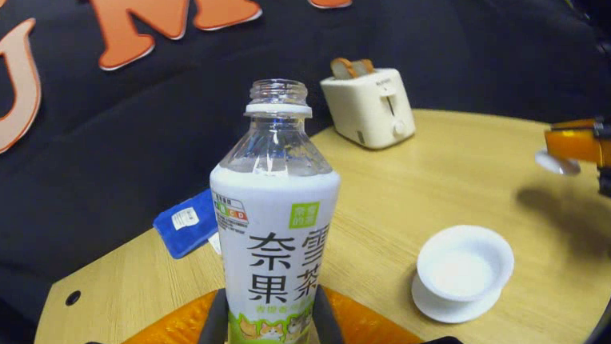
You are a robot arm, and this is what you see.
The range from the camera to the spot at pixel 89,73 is 34.5 centimeters.
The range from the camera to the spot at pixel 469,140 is 46.7 centimeters.
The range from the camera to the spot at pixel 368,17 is 67.4 centimeters.
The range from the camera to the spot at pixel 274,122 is 10.8 centimeters.
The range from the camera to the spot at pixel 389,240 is 30.7 centimeters.
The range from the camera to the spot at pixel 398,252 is 28.2 centimeters.
